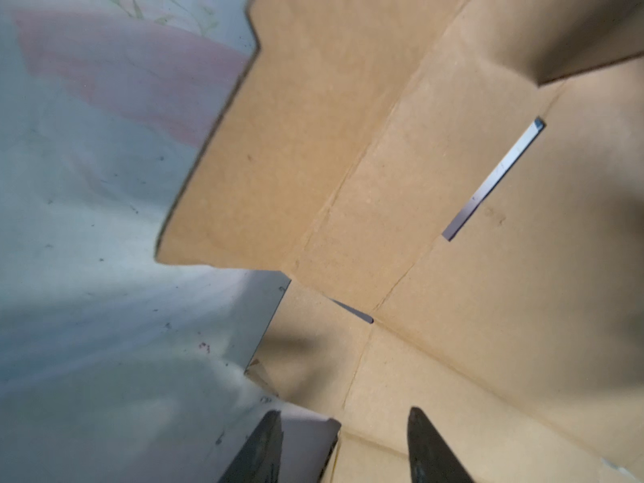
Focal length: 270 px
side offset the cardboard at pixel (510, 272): 3 inches right.
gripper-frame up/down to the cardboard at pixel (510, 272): 1 inch up.
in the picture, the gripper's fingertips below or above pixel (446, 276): Below.
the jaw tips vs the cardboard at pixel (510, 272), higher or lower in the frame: Lower.
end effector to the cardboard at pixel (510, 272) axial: 2 inches.
